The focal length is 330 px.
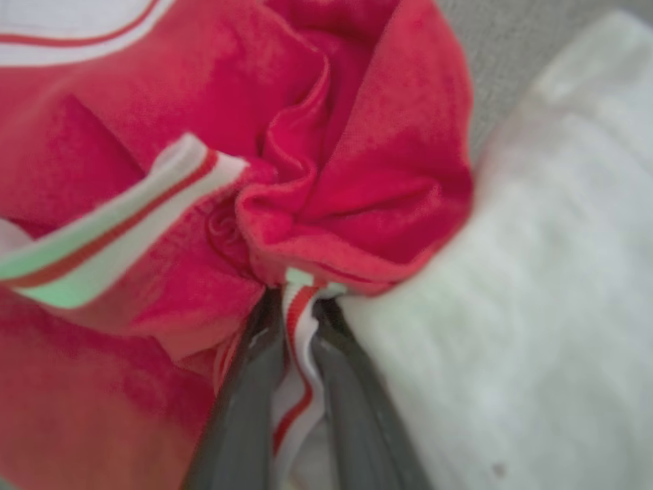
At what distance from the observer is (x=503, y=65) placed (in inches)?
4.88

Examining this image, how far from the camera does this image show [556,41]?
128 mm

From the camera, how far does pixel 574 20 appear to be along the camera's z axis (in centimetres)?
13.1

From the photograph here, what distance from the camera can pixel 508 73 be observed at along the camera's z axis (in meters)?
0.124

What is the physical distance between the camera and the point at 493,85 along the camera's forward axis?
0.122 metres

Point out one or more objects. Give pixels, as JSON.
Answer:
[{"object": "jersey", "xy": [34, 157]}]
